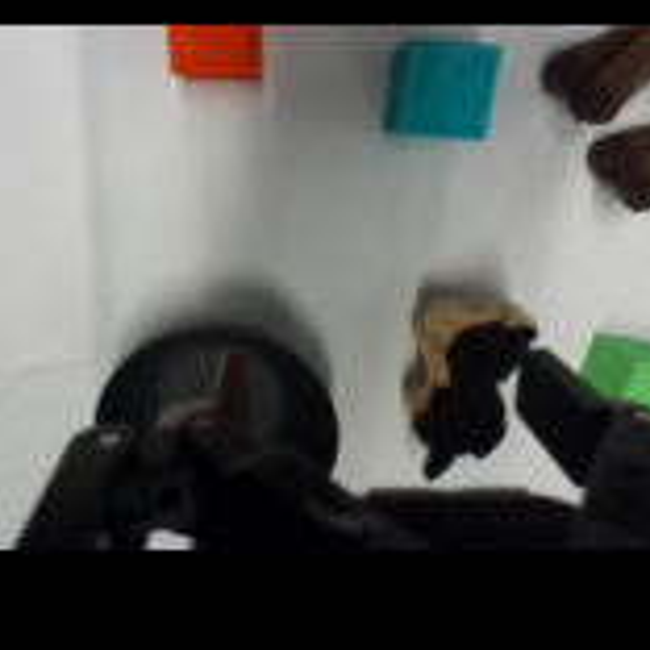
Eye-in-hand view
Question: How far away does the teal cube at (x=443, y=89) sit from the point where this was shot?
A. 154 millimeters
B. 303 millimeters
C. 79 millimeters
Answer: B. 303 millimeters

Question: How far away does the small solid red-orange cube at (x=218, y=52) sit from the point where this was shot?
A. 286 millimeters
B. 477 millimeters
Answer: A. 286 millimeters

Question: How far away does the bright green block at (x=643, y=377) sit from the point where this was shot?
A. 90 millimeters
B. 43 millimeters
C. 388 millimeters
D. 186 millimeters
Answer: C. 388 millimeters

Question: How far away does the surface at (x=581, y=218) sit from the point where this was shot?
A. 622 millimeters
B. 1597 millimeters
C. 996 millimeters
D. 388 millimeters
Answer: D. 388 millimeters

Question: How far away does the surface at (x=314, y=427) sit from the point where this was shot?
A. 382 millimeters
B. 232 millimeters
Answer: A. 382 millimeters

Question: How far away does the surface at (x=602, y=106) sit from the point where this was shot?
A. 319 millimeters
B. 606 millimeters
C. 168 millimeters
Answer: A. 319 millimeters

